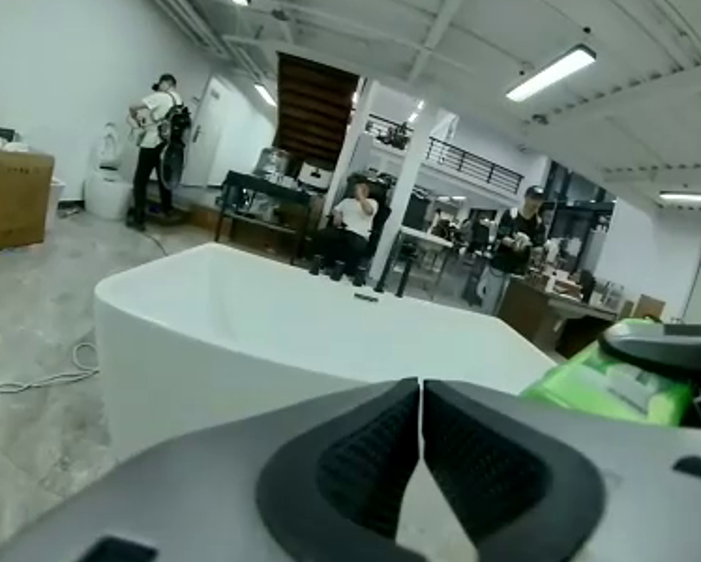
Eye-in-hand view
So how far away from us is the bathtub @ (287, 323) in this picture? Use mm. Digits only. 1256
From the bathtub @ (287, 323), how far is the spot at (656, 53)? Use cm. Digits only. 332.8
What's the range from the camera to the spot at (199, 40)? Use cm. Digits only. 338.2
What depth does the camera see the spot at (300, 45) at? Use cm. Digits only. 315.2
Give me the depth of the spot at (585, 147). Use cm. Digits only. 316.8
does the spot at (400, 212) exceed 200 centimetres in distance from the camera Yep
